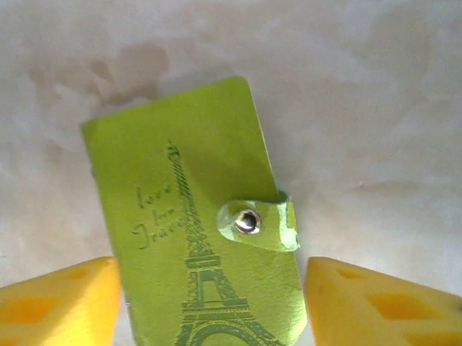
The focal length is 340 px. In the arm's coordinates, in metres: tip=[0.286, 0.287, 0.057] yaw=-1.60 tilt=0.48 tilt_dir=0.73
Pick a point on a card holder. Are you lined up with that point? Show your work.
Card holder: pixel (186, 195)
Where the gripper would land: (242, 234)
Gap right in the image ≈ -0.022 m
Gap up in the image ≈ 0.012 m
Image right, in the arm's axes = (cos(yaw), sin(yaw)) = (cos(-1.60), sin(-1.60)) = (-0.029, -1.000)
Image up, in the arm's axes = (-sin(yaw), cos(yaw)) = (1.000, -0.029)
Move = gap right · image right + gap up · image up = -0.022 · (-0.029, -1.000) + 0.012 · (1.000, -0.029) = (0.013, 0.022) m
New position = tip + move = (0.286, 0.287) + (0.013, 0.022) = (0.299, 0.309) m
Distance to move = √(0.013² + 0.022²) = 0.026 m
Lined up (within 0.02 m)? 0.026 ≥ 0.02, so no
